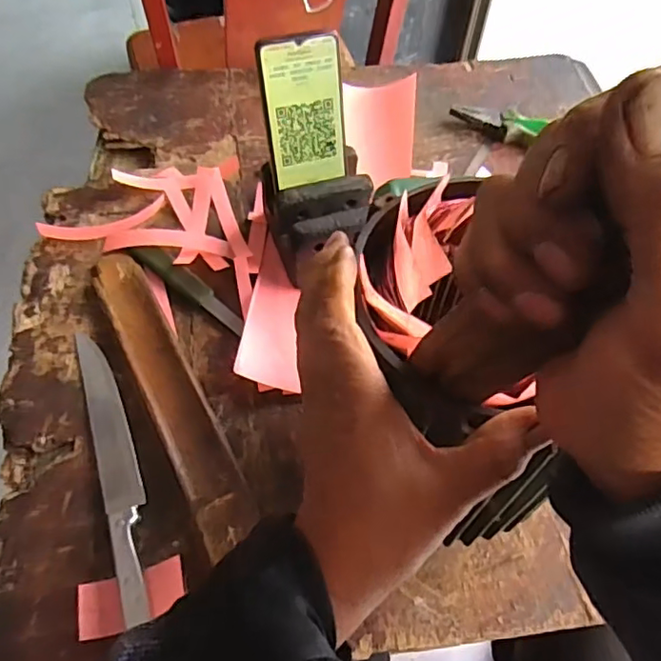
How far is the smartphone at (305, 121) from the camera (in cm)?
55.4
